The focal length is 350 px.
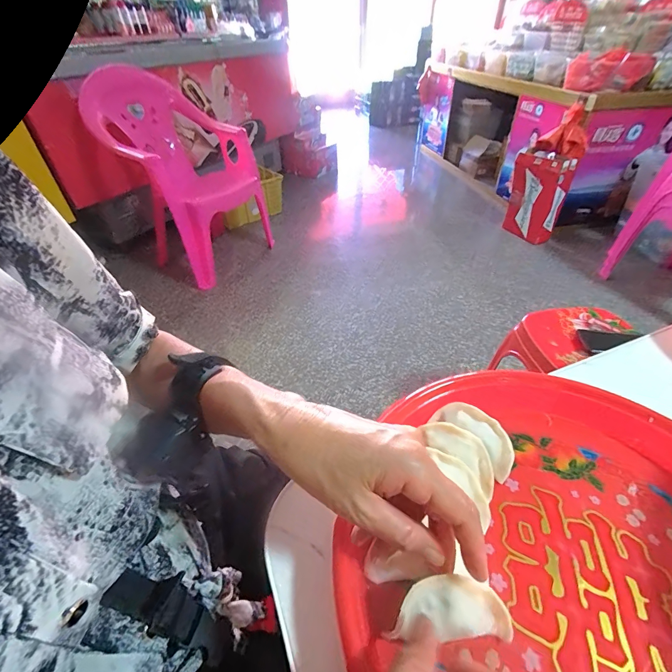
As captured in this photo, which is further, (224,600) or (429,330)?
(429,330)

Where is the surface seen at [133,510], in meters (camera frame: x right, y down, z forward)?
(-0.125, 0.108, 0.218)

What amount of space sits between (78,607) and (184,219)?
4.833 ft

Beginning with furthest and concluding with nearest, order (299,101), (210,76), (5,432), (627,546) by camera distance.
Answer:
1. (299,101)
2. (210,76)
3. (627,546)
4. (5,432)

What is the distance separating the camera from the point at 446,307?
1.524 m

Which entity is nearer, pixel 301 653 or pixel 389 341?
pixel 301 653

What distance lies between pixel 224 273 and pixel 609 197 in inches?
79.45

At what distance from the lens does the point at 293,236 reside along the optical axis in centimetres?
214.9

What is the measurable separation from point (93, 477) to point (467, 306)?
4.965 ft

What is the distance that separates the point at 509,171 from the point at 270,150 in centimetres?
145.2

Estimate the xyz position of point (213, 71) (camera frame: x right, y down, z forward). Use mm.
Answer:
(-604, -1305, 1736)

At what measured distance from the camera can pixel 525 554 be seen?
0.252 meters

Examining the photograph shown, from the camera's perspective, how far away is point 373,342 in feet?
4.533

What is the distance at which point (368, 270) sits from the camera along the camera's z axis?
1768mm

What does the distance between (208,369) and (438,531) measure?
20.1cm

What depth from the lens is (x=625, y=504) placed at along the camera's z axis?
27.3 cm

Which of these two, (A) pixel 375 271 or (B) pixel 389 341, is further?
(A) pixel 375 271

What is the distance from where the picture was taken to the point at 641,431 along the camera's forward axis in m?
0.304

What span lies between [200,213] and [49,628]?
1.805 metres

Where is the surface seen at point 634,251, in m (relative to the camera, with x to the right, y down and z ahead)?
(1.476, -0.417, 1.741)

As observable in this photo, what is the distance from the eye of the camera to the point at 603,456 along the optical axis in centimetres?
30.2

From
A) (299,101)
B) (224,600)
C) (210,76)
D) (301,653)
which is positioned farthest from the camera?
(299,101)

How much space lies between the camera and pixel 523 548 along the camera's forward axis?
0.834 feet
